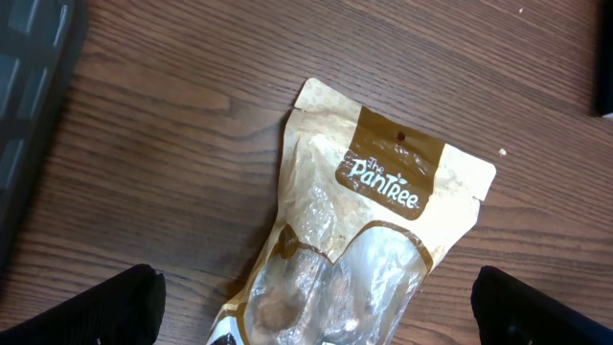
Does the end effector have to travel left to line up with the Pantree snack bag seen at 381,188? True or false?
false
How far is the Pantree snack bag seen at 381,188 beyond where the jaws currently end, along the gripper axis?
approximately 4.5 inches
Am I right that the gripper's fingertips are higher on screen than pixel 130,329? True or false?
true
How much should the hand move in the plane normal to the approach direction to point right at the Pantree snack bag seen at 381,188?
right 2.0 inches, then down 1.2 inches
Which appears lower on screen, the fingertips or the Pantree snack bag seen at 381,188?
the fingertips
